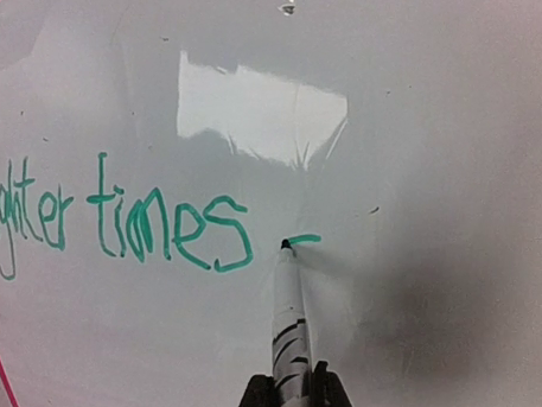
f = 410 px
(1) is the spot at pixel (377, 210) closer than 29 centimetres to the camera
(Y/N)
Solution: Y
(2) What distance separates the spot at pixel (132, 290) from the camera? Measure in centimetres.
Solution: 16.0 centimetres from the camera.
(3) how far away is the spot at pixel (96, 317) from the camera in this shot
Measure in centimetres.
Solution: It's about 17.1 centimetres away.
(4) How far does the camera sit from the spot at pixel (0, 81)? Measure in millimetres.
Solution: It's roughly 150 millimetres from the lens.
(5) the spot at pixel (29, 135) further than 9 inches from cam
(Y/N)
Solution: N
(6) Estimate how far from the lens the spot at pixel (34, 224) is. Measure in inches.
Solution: Estimated at 6.5 inches.
